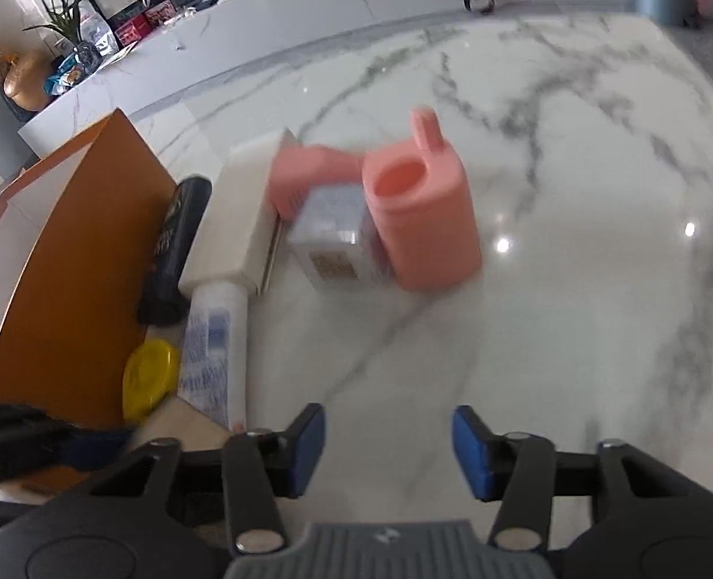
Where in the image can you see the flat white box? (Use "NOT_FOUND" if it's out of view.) (240, 221)
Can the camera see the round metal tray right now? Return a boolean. False
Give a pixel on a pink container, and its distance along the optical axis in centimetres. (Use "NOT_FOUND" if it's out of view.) (427, 221), 18.0 centimeters
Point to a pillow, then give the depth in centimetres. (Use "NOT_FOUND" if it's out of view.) NOT_FOUND
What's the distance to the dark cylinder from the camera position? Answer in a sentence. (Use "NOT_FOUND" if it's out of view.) Seen from the camera, the dark cylinder lies at a depth of 28.7 centimeters.
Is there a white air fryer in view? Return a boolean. False
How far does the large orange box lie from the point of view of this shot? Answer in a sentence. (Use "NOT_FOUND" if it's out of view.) Relative to the camera, the large orange box sits at a depth of 23.0 centimeters.
